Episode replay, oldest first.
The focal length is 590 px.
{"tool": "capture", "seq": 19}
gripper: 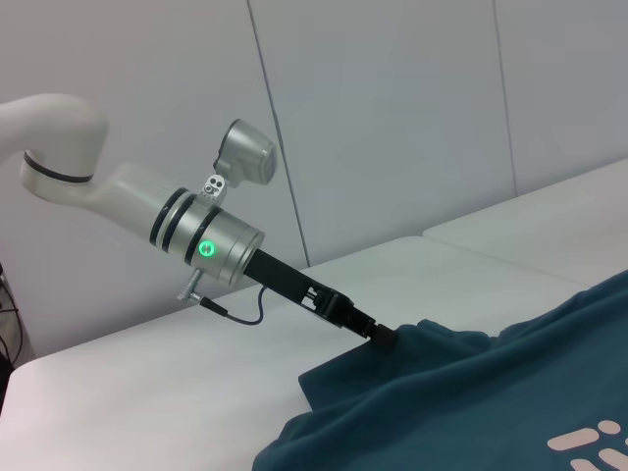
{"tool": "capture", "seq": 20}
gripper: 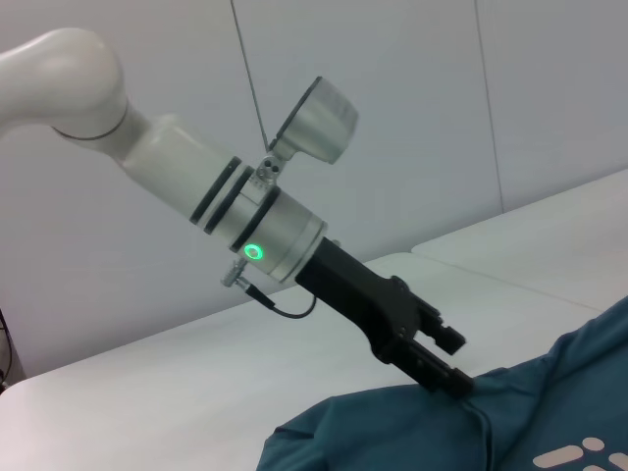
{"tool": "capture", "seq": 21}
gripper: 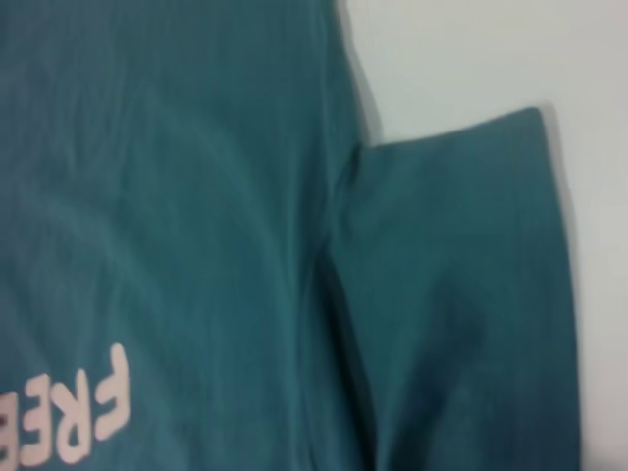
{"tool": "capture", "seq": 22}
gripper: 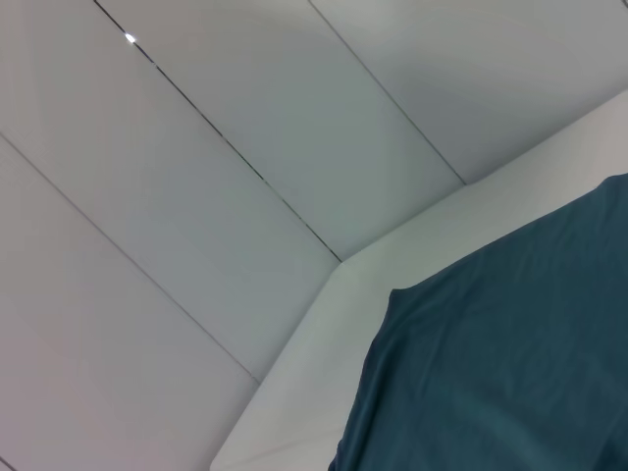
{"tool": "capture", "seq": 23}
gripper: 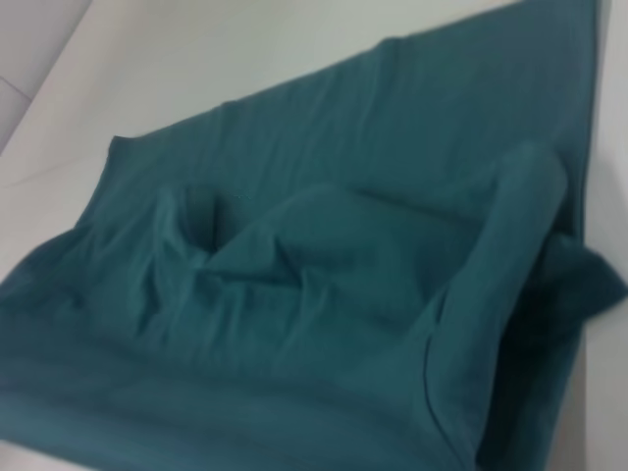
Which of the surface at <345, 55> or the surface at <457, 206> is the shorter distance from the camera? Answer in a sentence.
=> Of the two, the surface at <345, 55> and the surface at <457, 206>, the one nearest the camera is the surface at <457, 206>.
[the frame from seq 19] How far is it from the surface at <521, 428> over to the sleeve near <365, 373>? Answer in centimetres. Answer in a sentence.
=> The distance from the surface at <521, 428> to the sleeve near <365, 373> is 16.8 centimetres.
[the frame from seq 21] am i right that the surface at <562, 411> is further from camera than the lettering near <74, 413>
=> Nope
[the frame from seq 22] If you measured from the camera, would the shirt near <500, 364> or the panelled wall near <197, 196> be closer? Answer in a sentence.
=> Comparing the shirt near <500, 364> with the panelled wall near <197, 196>, the nearer to the camera is the shirt.
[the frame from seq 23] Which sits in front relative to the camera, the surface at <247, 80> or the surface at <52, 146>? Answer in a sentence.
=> The nearer to the camera, of the surface at <247, 80> and the surface at <52, 146>, is the surface at <247, 80>.
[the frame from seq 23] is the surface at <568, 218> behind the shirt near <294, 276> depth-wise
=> Nope
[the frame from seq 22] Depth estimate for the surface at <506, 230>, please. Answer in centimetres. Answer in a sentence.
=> The distance between the lens and the surface at <506, 230> is 85.8 centimetres.
